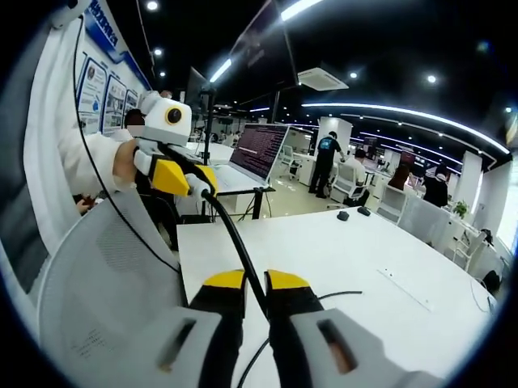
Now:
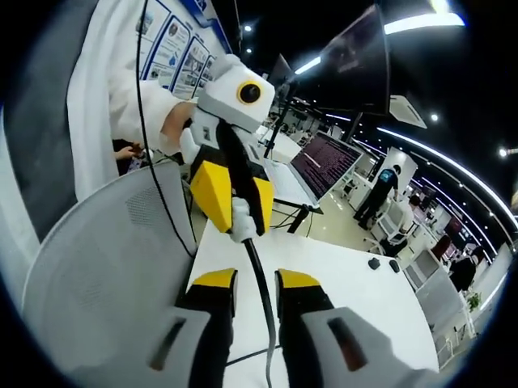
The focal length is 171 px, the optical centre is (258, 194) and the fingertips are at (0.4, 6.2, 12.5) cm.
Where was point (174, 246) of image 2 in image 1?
[158, 268]
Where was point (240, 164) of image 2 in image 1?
[183, 160]
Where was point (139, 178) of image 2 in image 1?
[101, 212]
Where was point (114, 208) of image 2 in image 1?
[87, 251]
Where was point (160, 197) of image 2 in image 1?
[127, 225]
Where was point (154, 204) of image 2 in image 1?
[124, 235]
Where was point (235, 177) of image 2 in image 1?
[182, 165]
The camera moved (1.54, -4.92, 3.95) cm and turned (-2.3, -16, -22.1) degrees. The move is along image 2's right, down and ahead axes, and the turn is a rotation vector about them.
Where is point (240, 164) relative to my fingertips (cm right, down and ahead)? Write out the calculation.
Same point in image 1: (183, 160)
Lens distortion: too large to triangulate
Estimated depth: about 15.5 cm
Right of the camera = (x - centre x) * depth / focal length = (240 - 258) * 15.5 / 171 = -1.6 cm
Down from the camera = (y - centre y) * depth / focal length = (164 - 194) * 15.5 / 171 = -2.7 cm
From the fingertips = (right, down, depth) - fingertips = (-1.6, -2.7, 15.5) - (0.4, 6.2, 12.5) = (-2.0, -8.9, 3.0) cm
Is that point where the fingertips would close? no
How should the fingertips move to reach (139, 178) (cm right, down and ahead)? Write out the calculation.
Same point in image 1: (101, 212)
Lens distortion: too large to triangulate
Estimated depth: about 21.3 cm
Right of the camera: about -18.2 cm
Down from the camera: about -2.5 cm
From the fingertips = (right, down, depth) - fingertips = (-18.2, -2.5, 21.3) - (0.4, 6.2, 12.5) = (-18.6, -8.7, 8.8) cm
Is that point where the fingertips would close? no
